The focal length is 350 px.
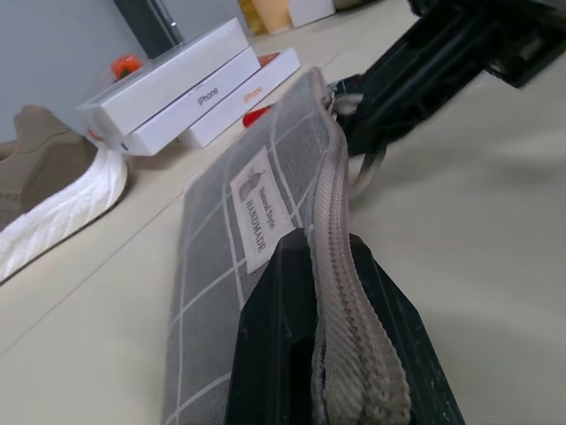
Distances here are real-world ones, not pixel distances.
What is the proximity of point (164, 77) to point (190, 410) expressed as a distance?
304mm

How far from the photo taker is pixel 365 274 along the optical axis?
69 millimetres

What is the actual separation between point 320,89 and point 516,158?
0.326 ft

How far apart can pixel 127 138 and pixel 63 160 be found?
60 millimetres

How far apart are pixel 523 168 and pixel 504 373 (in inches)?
3.88

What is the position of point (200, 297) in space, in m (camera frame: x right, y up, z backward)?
(-0.034, -0.034, -0.144)

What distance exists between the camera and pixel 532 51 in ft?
0.352

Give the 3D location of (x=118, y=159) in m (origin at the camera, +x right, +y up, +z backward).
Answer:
(-0.163, 0.055, -0.344)

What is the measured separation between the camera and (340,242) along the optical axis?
73 mm

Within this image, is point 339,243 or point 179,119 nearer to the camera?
point 339,243

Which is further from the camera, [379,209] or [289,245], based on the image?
[379,209]

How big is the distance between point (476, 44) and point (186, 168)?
0.278 metres

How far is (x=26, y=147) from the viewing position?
0.298m

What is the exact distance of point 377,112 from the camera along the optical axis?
0.419 feet

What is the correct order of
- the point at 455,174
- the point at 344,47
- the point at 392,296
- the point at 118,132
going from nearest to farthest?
the point at 392,296 → the point at 455,174 → the point at 118,132 → the point at 344,47

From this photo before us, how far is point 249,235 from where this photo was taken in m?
0.134

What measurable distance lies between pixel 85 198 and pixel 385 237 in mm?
279

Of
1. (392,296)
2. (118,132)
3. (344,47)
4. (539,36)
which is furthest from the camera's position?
(344,47)

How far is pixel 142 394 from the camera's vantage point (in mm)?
147

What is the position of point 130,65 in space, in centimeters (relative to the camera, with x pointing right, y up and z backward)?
(-19.9, 19.5, -45.2)

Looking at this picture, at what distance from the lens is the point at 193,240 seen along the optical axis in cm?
17.7

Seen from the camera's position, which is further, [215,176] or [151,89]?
[151,89]

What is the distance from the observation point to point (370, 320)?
0.061 meters
